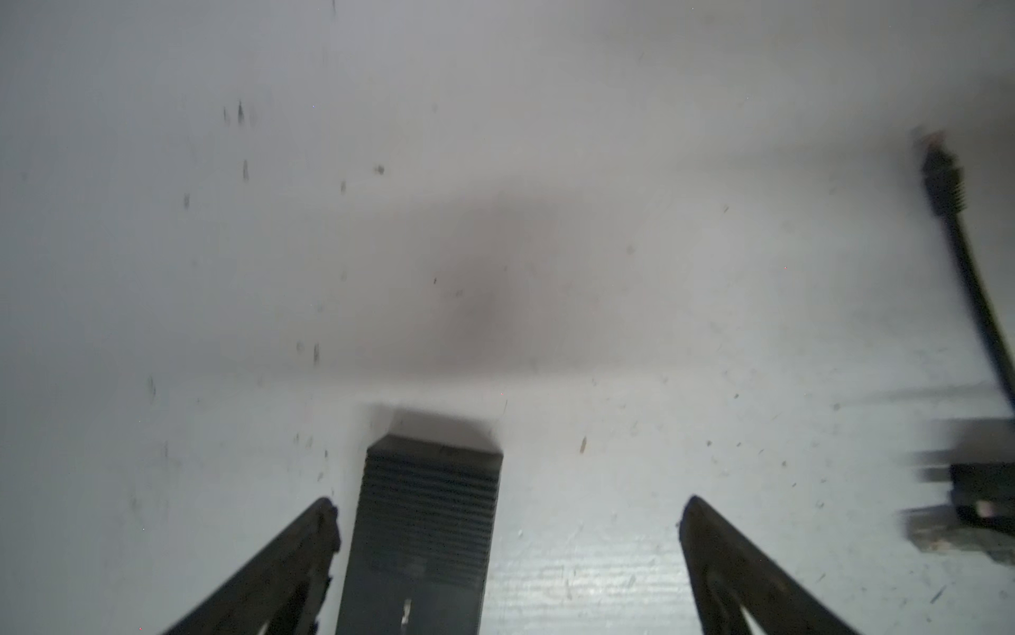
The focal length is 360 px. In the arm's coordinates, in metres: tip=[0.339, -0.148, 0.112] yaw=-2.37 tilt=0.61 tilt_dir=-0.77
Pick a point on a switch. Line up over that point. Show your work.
Switch: pixel (428, 511)
Spot straight below the gripper: (505, 438)
Offset right in the image ≈ -0.036 m
Offset up in the image ≈ -0.025 m
Image right, in the arm's axes = (cos(yaw), sin(yaw)) = (cos(-2.37), sin(-2.37)) = (-0.717, -0.697)
Image up, in the arm's axes = (-sin(yaw), cos(yaw)) = (0.697, -0.717)
Move = offset right × image right + offset up × image up = -0.036 × (-0.717, -0.697) + (-0.025) × (0.697, -0.717) = (0.008, 0.043) m
Target = tip + move = (0.339, -0.148) + (0.008, 0.043) = (0.347, -0.105) m
Distance to move = √(0.008² + 0.043²) = 0.044 m
Lined up already (within 0.02 m)? 0.044 ≥ 0.02, so no
